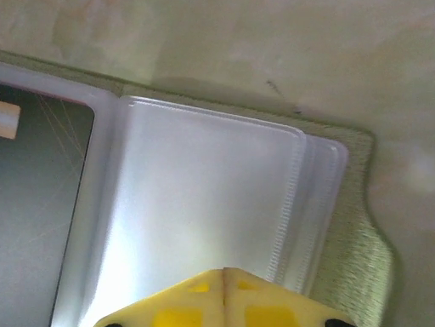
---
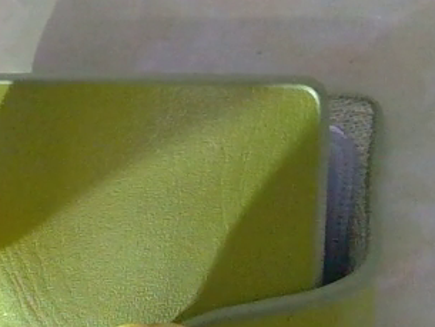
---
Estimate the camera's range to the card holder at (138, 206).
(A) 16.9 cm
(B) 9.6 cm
B

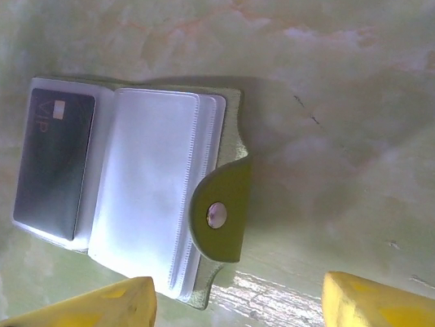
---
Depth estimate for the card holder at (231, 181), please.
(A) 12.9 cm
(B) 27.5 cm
A

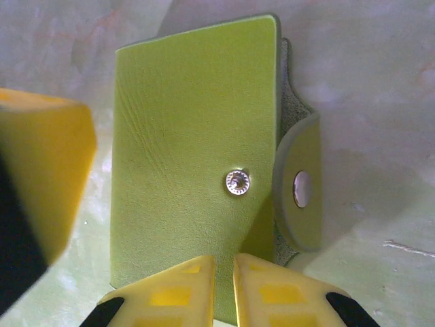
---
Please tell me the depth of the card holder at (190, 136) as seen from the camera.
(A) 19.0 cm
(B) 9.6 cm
B

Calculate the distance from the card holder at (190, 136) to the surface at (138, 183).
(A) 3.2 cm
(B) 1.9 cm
A

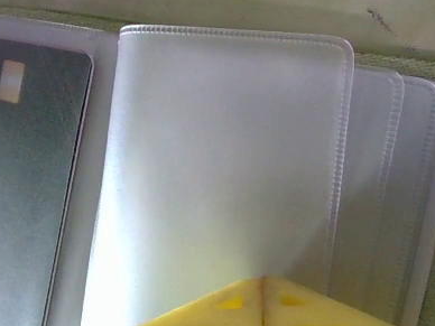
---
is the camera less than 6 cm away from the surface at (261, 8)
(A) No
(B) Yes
A

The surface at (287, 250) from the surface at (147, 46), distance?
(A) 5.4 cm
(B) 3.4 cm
A

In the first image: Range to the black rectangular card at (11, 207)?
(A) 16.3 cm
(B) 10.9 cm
B

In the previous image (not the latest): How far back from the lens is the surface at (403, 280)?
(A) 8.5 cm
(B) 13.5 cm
A

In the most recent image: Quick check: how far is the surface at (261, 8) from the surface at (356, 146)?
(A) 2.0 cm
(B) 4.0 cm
B

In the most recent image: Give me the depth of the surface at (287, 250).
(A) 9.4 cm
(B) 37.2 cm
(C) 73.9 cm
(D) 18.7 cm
A

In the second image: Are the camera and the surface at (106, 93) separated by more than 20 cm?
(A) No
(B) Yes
A

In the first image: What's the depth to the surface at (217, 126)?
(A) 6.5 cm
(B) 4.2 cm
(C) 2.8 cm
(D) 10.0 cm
D

